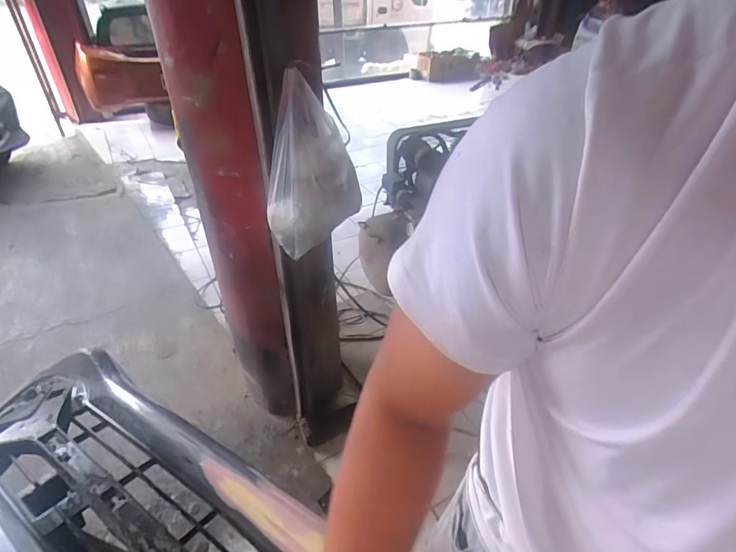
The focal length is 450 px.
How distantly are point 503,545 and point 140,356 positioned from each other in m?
1.957

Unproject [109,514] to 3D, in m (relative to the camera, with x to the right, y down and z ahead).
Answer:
(-0.298, 0.275, 0.512)

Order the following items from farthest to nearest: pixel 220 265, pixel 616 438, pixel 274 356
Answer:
pixel 274 356
pixel 220 265
pixel 616 438

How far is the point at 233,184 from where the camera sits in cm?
113.5

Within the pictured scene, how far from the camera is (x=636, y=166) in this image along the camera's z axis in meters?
0.168

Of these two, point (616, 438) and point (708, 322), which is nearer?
point (708, 322)

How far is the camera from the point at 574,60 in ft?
0.645

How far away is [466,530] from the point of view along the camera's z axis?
1.773 feet

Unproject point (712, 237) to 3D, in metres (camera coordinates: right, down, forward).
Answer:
(0.128, -0.014, 0.165)

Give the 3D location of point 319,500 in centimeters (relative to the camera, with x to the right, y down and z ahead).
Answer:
(-15.7, 72.4, 143.8)

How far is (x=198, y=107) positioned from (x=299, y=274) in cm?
53.3

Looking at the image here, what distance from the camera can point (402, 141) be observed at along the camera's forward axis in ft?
6.622

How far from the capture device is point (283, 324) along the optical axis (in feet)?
4.835

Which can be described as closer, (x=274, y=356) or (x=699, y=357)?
(x=699, y=357)

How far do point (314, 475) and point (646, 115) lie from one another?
155.2 centimetres

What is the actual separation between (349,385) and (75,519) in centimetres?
127.3

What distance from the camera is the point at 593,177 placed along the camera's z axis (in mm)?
172

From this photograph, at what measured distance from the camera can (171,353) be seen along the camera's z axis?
2012 mm

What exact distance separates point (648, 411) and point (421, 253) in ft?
0.439

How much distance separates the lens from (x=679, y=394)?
189 millimetres

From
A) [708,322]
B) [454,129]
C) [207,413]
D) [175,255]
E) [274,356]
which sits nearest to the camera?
[708,322]

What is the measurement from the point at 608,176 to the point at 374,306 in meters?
2.116

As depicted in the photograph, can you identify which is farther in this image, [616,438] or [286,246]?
[286,246]
